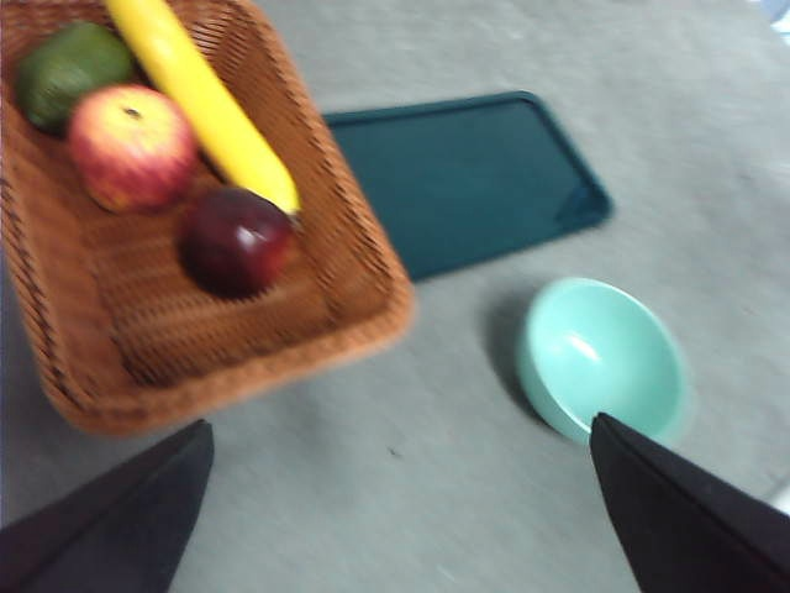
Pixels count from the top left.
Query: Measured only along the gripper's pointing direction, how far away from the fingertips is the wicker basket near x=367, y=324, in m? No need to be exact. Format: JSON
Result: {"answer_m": 0.19}
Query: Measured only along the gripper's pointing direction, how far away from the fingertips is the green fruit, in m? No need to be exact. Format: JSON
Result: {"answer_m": 0.26}
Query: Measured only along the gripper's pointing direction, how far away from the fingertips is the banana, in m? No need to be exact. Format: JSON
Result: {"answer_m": 0.28}
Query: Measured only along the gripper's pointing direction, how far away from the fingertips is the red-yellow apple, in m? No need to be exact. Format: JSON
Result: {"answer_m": 0.21}
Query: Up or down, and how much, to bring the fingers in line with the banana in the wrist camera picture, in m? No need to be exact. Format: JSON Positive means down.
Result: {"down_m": -0.06}
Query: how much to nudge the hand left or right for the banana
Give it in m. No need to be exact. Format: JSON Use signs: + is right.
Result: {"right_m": -0.13}
